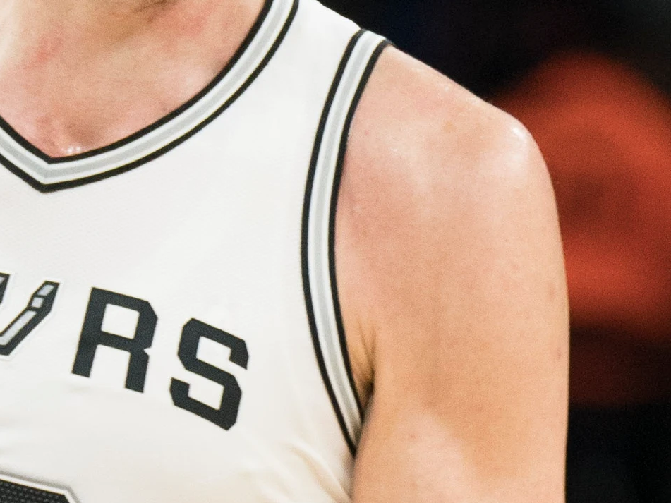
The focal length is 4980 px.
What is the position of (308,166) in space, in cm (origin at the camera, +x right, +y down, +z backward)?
(-3, -10, -595)

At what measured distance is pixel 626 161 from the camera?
15305mm

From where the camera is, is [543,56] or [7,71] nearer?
[7,71]

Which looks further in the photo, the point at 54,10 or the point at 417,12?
the point at 417,12

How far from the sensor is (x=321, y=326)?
5.79 meters

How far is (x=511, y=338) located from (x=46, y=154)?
653 mm

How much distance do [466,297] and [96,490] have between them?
487mm

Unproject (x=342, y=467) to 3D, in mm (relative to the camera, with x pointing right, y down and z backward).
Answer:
(8, 253, -5848)

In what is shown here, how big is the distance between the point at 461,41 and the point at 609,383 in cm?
153

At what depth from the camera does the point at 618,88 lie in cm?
1546

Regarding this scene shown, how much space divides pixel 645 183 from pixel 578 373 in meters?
0.63

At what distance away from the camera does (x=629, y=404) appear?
1520 cm

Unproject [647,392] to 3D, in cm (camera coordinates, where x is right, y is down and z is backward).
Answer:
(95, 43, -1526)

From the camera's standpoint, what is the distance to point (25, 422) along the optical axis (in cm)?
570

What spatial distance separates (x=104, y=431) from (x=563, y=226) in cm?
969

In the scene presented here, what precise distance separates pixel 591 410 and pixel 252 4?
8.97 metres

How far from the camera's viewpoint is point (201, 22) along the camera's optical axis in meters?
6.24

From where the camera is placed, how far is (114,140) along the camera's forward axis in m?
6.04

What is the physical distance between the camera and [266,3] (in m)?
6.33

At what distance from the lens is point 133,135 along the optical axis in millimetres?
6045

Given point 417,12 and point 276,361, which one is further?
point 417,12
